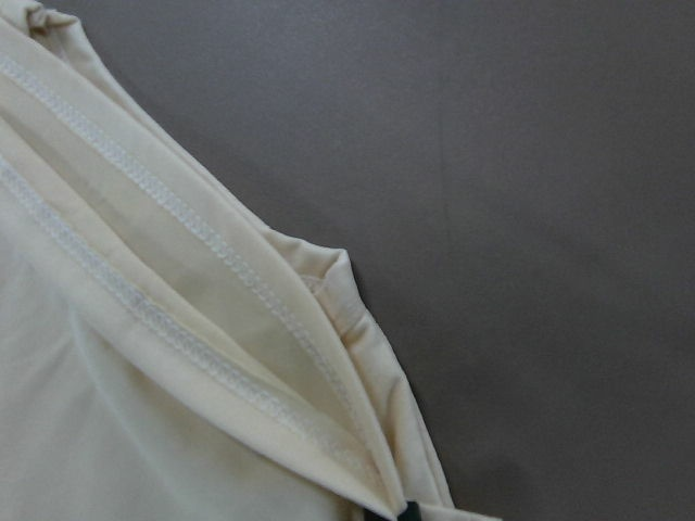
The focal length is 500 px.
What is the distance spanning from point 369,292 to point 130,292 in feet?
0.268

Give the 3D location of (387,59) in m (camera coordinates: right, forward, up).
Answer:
(0.013, 0.174, 0.069)

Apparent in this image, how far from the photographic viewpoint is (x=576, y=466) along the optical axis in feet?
0.494

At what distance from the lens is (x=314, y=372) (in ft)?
0.534

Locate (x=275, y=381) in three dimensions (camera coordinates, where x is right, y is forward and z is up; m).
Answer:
(-0.024, 0.163, -0.040)

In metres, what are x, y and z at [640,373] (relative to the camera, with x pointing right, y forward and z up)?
(0.086, 0.149, -0.034)

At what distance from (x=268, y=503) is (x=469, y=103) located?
0.144 meters

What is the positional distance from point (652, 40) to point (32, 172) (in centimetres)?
21.9

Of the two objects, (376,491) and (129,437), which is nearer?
(376,491)

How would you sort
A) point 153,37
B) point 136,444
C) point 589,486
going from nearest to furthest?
point 589,486, point 136,444, point 153,37

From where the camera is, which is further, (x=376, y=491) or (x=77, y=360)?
(x=77, y=360)

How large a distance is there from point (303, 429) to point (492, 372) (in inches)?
2.43

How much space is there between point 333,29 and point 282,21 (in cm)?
2.0

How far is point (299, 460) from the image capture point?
154 mm

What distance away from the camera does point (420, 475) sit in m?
0.154

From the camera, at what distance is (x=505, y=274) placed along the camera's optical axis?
0.160 metres

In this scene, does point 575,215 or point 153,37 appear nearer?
point 575,215

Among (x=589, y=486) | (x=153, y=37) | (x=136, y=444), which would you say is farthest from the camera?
(x=153, y=37)

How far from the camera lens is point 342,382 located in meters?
0.161

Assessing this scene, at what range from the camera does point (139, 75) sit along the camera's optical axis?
195mm

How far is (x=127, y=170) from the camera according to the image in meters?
0.188

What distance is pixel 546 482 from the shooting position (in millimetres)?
152

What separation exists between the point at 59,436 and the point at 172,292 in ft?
0.226
